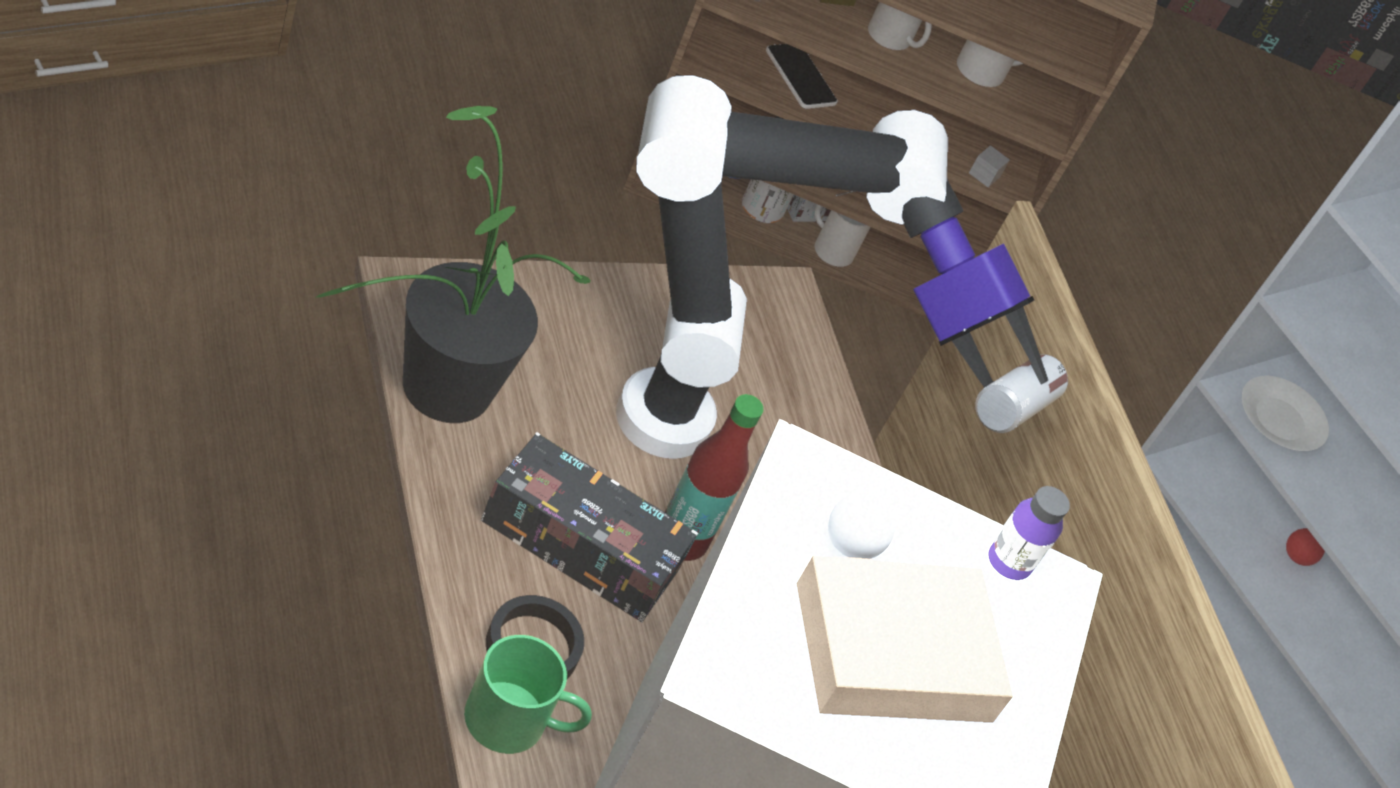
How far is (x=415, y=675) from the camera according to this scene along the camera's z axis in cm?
306.7

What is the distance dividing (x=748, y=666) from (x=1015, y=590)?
0.891 ft

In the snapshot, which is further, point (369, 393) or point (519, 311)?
point (369, 393)

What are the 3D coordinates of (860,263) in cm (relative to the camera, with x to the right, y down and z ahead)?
(30.2, -24.6, 391.4)

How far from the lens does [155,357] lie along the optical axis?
3.293 metres

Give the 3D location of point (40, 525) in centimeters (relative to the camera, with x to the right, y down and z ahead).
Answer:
(-96.5, 19.2, 303.7)

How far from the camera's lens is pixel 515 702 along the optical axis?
2046mm

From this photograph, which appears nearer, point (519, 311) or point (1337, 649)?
point (519, 311)

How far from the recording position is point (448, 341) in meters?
2.151

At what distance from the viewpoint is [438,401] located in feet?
7.262

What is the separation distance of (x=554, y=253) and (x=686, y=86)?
1704 millimetres

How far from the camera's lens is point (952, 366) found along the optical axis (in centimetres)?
274.1

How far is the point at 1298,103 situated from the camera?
4.719 metres

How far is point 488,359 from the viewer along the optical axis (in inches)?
84.71

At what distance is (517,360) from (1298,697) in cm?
191.3

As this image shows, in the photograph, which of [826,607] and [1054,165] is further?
[1054,165]

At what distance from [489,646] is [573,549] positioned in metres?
0.139
